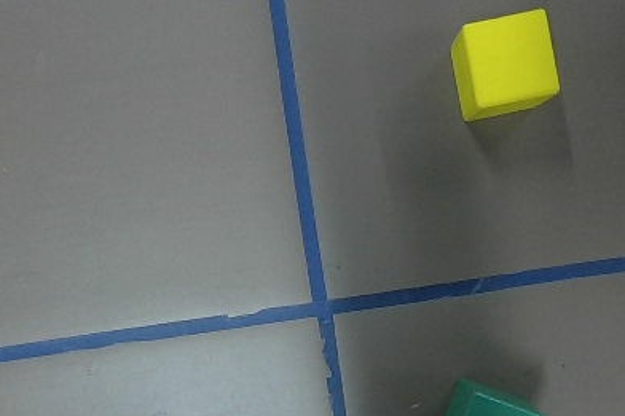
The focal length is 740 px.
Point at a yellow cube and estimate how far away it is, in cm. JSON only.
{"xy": [504, 59], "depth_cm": 43.1}
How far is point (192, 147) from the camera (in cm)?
48.0
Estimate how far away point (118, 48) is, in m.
0.475
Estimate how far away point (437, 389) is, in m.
0.493
